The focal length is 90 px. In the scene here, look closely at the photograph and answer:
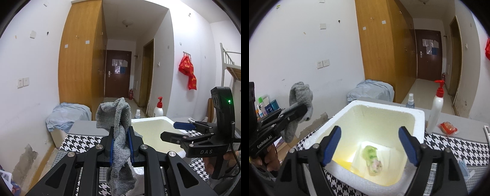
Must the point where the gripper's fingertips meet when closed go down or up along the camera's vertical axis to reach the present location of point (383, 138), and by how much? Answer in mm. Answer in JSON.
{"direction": "down", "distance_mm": 66}

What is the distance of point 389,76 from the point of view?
1.378 metres

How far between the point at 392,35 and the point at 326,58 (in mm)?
951

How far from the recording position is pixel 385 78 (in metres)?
1.437

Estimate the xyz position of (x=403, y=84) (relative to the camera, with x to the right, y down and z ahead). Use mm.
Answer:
(664, -361, 1749)

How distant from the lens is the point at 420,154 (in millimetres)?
62

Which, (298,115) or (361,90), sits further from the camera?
(361,90)

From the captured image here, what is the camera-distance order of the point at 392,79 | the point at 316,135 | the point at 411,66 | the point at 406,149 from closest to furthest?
1. the point at 406,149
2. the point at 316,135
3. the point at 392,79
4. the point at 411,66

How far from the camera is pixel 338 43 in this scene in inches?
40.85

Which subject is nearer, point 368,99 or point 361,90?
point 368,99

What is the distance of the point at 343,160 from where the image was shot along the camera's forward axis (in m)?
0.209

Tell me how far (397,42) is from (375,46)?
14.96 inches

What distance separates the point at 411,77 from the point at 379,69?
1437 mm

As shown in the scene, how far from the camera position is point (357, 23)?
1.156 m

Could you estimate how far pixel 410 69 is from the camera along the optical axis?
2137mm

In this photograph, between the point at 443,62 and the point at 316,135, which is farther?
the point at 443,62

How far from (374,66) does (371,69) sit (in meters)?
0.074

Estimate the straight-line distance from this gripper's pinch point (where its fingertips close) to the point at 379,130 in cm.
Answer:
11.5

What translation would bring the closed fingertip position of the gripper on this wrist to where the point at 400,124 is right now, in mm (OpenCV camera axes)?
(66, 11, 63)

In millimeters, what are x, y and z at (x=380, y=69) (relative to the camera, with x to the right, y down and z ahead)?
(175, -531, 1405)

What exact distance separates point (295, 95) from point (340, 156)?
178mm

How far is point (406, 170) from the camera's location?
0.257 ft

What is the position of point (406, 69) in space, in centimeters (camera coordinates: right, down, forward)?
(80.6, -73.9, 182.1)

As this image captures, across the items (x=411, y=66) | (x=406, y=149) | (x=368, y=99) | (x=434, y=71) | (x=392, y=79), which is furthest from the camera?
(x=434, y=71)

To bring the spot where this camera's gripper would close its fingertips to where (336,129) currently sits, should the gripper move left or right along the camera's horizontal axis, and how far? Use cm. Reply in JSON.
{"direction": "left", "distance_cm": 4.1}

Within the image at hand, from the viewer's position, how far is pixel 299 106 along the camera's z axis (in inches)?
4.62

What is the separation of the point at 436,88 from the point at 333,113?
114.57 inches
